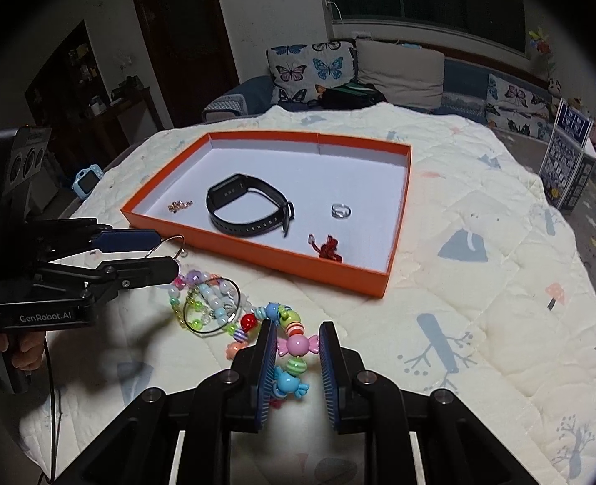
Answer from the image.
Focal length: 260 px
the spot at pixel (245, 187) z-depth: 273 millimeters
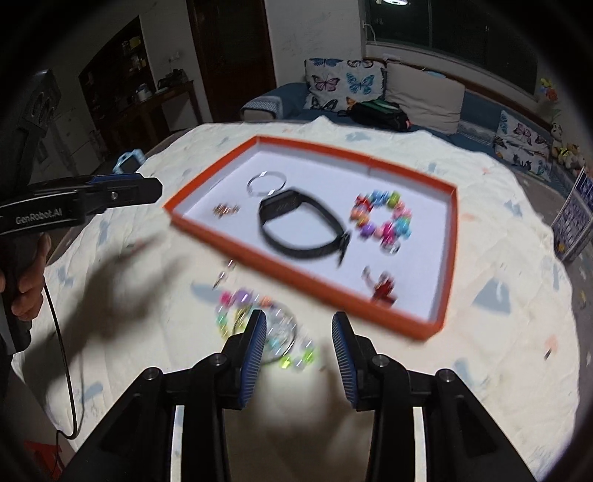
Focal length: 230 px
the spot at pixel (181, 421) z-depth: 119 millimeters
